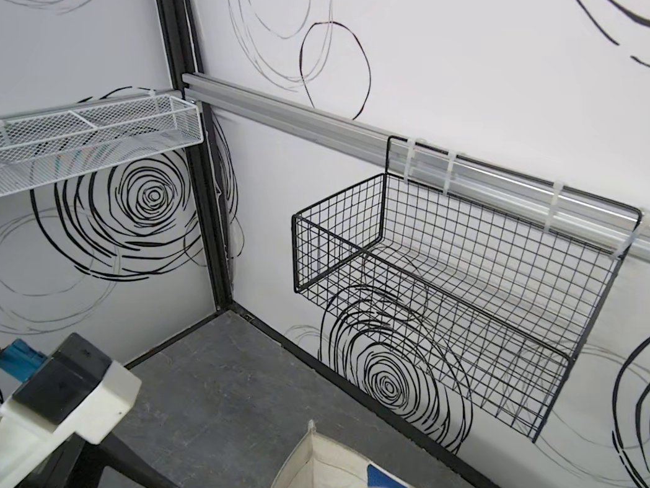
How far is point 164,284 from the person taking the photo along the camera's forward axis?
2.789 feet

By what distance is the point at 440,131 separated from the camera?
0.468 m

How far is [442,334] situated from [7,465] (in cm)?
49.2

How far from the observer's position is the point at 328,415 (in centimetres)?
67.2

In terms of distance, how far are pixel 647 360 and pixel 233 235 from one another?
28.84 inches

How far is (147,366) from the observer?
77.3 cm

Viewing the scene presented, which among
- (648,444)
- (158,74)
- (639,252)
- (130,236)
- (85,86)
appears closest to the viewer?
(639,252)

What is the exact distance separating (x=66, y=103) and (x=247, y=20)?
0.277 metres

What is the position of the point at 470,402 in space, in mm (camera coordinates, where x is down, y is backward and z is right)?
(220, -577, 217)

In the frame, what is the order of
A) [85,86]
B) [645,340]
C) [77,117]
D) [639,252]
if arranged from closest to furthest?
[639,252]
[645,340]
[77,117]
[85,86]

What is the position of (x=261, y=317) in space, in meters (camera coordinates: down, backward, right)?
(0.151, -0.905, -0.133)

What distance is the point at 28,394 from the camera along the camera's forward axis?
8.45 inches

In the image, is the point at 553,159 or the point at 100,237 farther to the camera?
the point at 100,237

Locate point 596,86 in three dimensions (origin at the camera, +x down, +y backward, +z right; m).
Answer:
(-0.125, -0.346, 0.234)

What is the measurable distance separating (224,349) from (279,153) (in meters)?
0.360

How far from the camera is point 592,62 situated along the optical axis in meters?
0.344

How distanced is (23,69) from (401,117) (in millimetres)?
494

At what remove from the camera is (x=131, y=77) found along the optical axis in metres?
0.702

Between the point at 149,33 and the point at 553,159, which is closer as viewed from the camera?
the point at 553,159

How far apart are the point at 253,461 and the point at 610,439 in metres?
0.486

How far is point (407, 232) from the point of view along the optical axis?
1.704 feet

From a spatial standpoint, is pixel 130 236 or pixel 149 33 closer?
pixel 149 33

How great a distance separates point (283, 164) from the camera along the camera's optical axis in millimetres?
698
